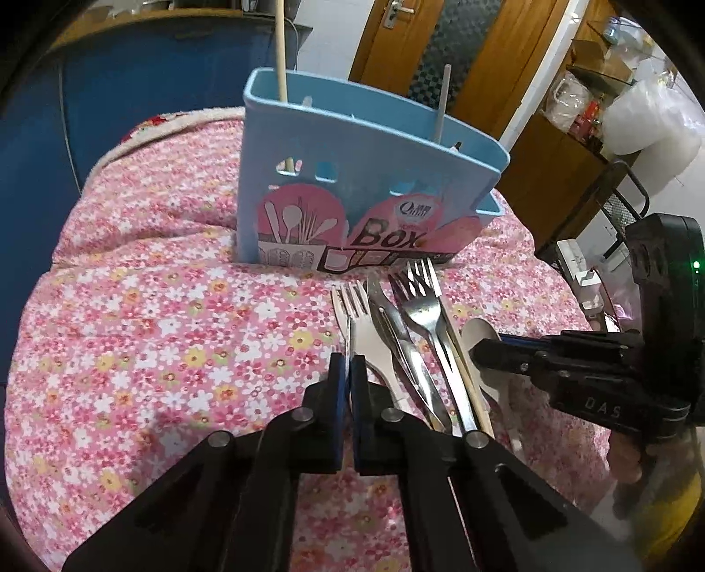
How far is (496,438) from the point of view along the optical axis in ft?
0.456

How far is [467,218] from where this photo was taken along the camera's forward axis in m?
0.174

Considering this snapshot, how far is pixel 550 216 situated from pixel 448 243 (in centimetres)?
95.7

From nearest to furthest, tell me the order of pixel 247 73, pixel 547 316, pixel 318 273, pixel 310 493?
pixel 310 493, pixel 318 273, pixel 547 316, pixel 247 73

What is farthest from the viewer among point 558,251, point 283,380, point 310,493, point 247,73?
point 247,73

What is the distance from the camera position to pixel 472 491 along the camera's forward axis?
0.167 feet

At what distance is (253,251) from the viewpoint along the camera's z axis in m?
0.171

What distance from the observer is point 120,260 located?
15.8 centimetres

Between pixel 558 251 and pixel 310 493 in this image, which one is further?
pixel 558 251

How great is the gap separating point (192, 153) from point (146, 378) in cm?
25.0

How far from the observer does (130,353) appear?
0.112 metres

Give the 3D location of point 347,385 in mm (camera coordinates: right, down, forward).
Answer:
(-2, 39, 110)

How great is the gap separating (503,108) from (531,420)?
1527 mm

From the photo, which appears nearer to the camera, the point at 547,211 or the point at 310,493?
the point at 310,493

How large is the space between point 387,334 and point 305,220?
8.3cm

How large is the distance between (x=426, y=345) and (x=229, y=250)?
16.2 centimetres

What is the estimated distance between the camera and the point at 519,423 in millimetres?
149

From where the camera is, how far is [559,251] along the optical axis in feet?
1.530

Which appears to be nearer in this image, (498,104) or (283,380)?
(283,380)

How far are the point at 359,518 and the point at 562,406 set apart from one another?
111 mm

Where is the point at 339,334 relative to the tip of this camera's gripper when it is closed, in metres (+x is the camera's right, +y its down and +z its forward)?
(-0.007, -0.011, 0.028)

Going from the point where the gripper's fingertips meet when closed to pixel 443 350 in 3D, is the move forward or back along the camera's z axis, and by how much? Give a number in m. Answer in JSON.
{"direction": "forward", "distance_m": 0.037}

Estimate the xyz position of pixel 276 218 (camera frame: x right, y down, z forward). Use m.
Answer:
(-0.042, -0.042, 0.144)

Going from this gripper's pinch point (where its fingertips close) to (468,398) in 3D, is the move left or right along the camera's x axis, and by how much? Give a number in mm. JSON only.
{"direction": "right", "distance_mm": 74}

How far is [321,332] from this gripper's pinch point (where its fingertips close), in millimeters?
33

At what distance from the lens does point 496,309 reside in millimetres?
209

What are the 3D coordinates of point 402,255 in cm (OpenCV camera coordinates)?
(3.8, -2.9, 20.1)
